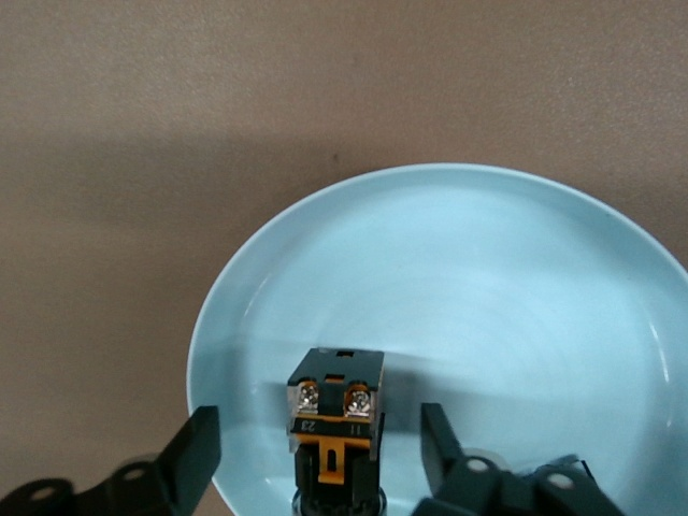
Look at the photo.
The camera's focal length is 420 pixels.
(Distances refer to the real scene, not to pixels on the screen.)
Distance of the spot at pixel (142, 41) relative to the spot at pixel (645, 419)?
The distance is about 0.219 m.
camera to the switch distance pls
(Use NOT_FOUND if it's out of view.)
Close to 0.127 m.
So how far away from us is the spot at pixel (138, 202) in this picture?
About 0.158 m.
